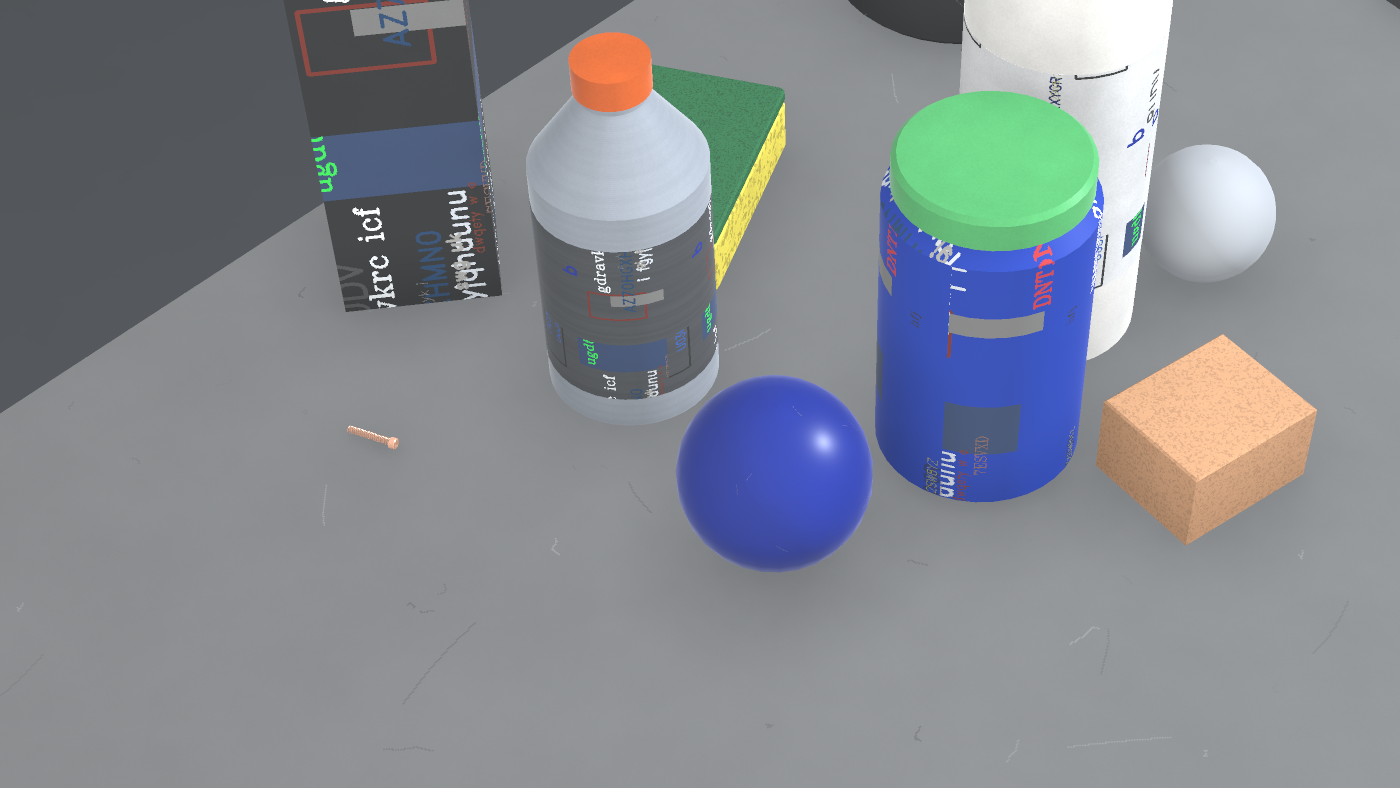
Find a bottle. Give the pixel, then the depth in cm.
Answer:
[624, 241], 88.1 cm

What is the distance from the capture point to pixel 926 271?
0.835 m

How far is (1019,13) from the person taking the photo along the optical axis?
0.847 metres

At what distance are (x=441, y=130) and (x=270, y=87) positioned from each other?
1.389 meters

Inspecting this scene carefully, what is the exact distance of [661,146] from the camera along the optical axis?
0.875 metres

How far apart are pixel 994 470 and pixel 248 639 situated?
28.5 cm

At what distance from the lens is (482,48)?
231.0 centimetres

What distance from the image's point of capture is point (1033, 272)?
32.50 inches

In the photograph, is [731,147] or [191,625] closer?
[191,625]

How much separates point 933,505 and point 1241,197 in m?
0.181

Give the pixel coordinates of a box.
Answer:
(1204, 438)

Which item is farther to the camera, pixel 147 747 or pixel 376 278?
pixel 376 278

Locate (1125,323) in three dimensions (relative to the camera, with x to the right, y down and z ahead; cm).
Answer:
(17.4, -2.9, 97.4)

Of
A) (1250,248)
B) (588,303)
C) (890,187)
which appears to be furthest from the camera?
(1250,248)

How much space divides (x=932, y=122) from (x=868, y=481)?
132 mm

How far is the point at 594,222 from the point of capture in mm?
875

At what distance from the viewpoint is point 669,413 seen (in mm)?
952

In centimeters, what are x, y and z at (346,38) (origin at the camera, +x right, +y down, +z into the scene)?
(-13.4, -13.5, 90.2)

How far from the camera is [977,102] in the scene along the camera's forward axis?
85.6 centimetres
